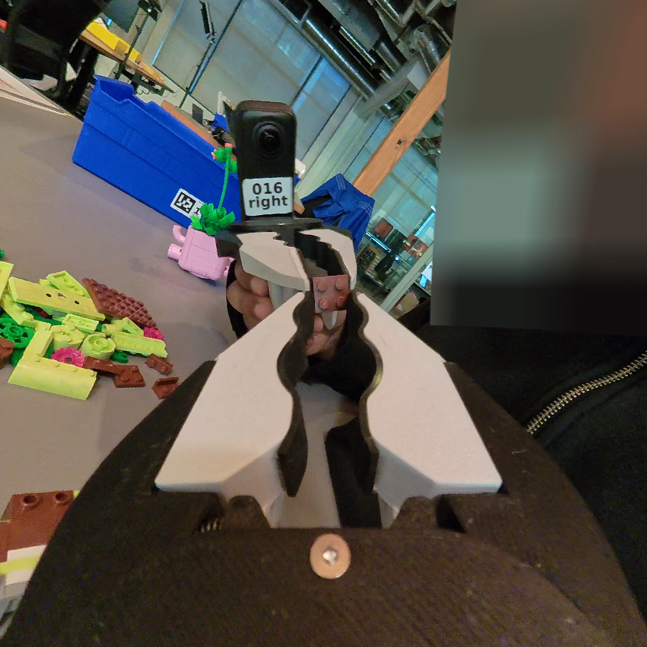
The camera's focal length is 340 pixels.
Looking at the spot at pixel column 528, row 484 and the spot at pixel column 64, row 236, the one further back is the spot at pixel column 64, row 236.
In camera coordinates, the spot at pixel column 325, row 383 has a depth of 38cm.
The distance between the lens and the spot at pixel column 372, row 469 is 7cm.
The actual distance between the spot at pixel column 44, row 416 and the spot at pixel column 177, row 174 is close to 38cm.
